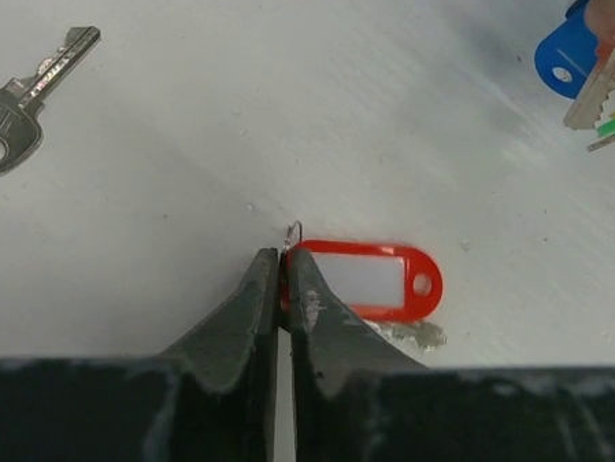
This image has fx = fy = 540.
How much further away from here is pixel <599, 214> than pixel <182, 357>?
10.5 cm.
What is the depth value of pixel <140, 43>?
16.0 cm.
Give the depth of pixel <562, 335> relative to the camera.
17.2 cm.
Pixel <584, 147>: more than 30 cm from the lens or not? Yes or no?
No.
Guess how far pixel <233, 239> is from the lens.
15.6 cm.
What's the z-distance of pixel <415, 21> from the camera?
18.0 cm.
